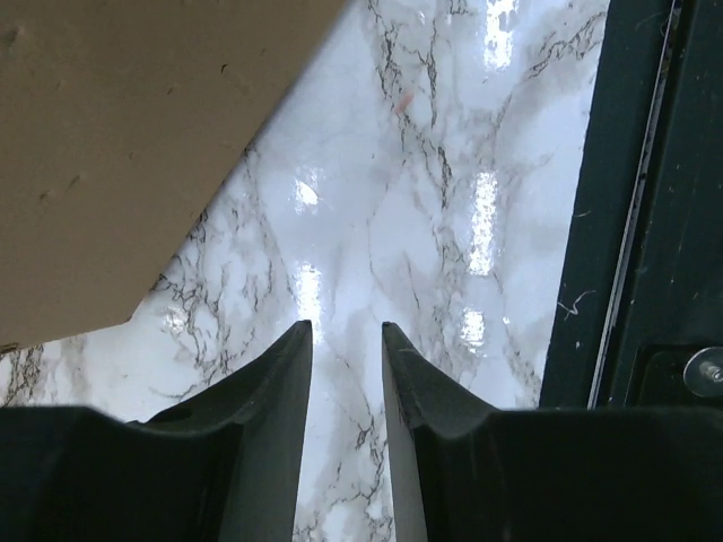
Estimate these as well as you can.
the surface at (656, 299) depth estimate: 0.238 metres
farther target (the surface at (415, 368), the surface at (436, 356)): the surface at (436, 356)
the surface at (516, 189) → the surface at (114, 220) length: 0.184 metres
Distance (the surface at (656, 299), the surface at (415, 368)): 0.202 metres
distance between the surface at (471, 28) and the surface at (639, 158): 0.107 metres
